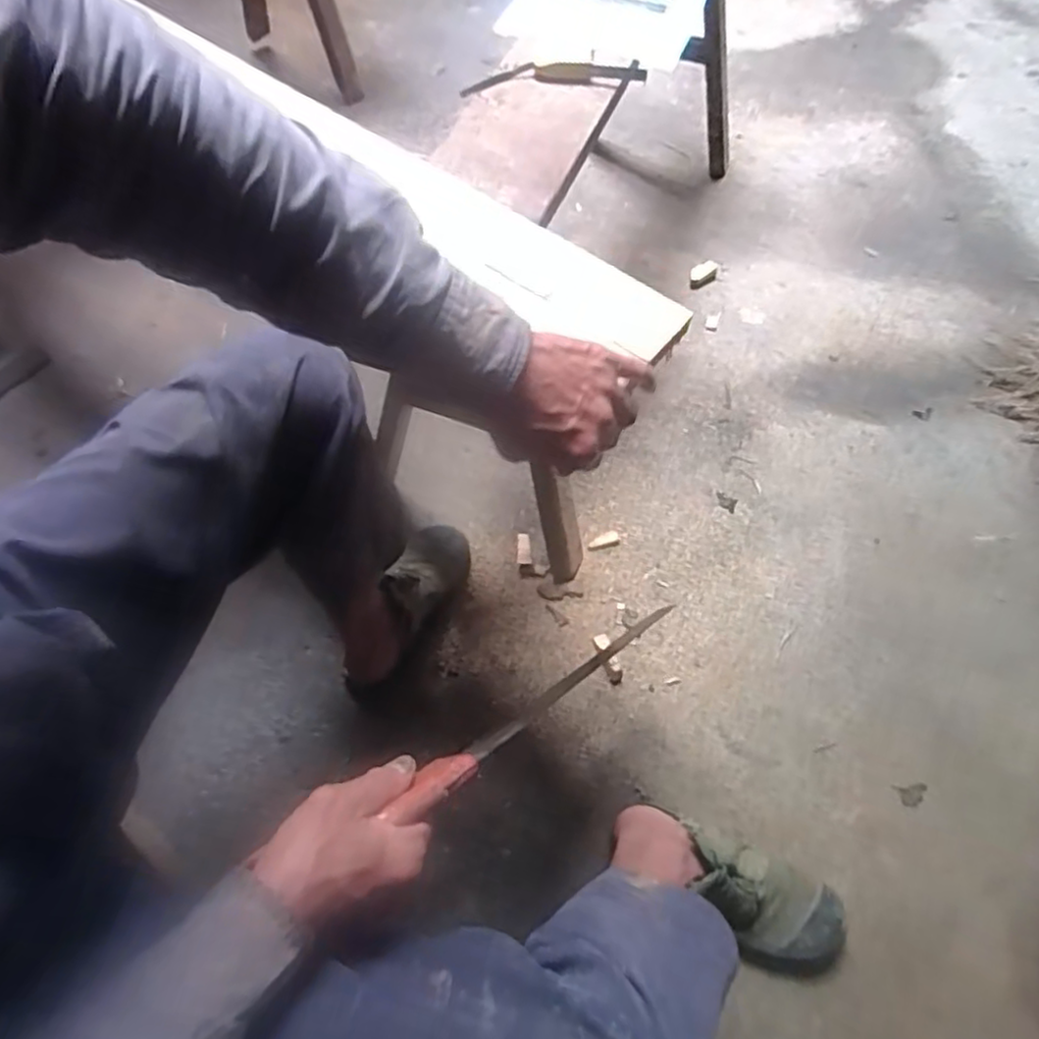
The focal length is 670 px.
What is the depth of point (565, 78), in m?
0.696
